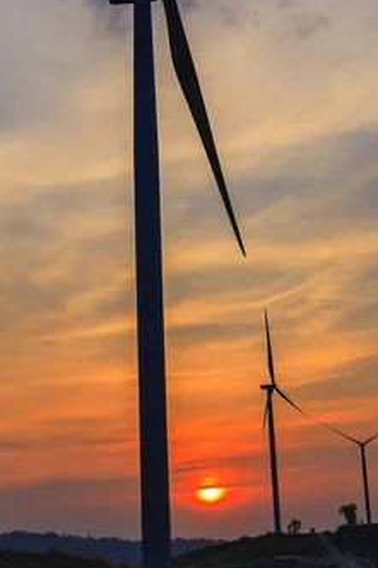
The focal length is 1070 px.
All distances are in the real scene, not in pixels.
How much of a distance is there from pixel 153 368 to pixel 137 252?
4261 millimetres

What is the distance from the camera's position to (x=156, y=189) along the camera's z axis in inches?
1544

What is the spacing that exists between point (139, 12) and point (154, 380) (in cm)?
1614

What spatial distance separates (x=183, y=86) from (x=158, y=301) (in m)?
14.1

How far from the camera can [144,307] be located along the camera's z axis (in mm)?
37676

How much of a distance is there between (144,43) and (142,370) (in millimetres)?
13731

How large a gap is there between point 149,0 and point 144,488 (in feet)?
66.6

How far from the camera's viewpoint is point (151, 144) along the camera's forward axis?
39915mm

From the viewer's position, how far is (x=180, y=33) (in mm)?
46580

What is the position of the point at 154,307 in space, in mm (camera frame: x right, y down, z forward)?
(-1199, 792, 37653)

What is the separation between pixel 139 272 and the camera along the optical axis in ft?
125

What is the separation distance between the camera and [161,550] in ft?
121

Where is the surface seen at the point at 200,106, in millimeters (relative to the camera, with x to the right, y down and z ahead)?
(538, -7935, 47777)

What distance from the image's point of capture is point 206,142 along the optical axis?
4753cm

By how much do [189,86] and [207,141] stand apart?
2662mm

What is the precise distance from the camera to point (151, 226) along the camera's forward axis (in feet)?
127

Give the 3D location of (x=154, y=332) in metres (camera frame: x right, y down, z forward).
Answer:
(-1.19, 1.67, 37.44)

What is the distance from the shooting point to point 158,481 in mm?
36851
